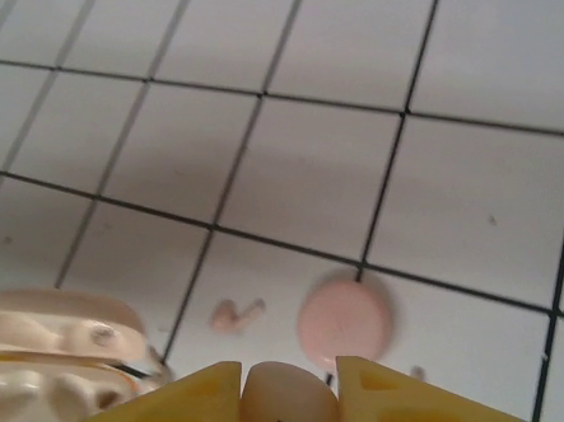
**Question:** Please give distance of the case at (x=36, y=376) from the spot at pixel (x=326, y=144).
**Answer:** 22.4 cm.

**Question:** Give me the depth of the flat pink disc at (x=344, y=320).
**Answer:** 26.2 cm.

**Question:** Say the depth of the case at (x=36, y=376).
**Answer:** 14.1 cm.

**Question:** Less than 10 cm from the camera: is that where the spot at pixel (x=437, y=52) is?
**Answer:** Nope.

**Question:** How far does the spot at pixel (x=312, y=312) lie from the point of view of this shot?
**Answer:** 27.0 cm.

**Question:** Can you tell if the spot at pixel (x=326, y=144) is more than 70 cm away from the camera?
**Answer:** Nope.

